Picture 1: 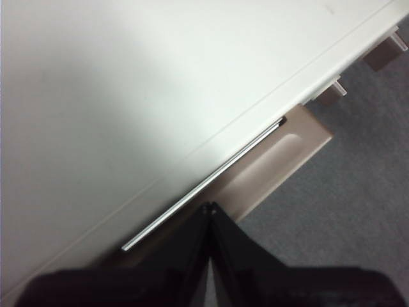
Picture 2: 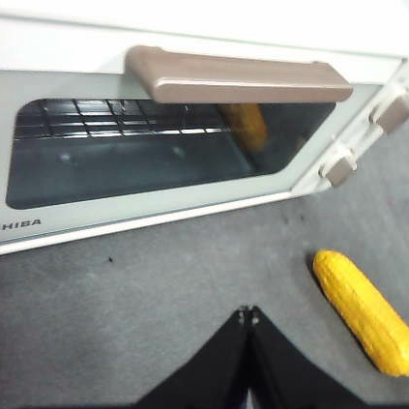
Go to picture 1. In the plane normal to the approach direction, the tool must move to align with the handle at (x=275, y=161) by 33 mm to the right and 14 mm up.
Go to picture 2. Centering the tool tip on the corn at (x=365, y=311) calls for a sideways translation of 107 mm to the right.
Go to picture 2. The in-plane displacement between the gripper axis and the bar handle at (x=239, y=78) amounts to 5 mm to the left and 66 mm up.
